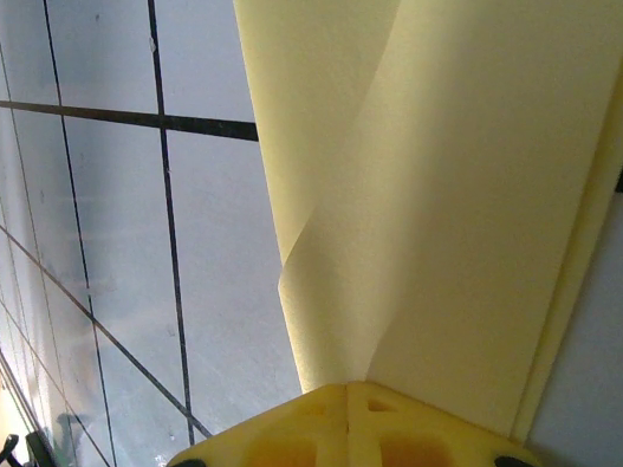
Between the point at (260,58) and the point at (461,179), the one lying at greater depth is the point at (260,58).
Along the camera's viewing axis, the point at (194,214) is 13 cm out.
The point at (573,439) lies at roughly 6 cm from the camera.
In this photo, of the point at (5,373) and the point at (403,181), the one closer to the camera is the point at (403,181).
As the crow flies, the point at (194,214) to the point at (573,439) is 10 cm.
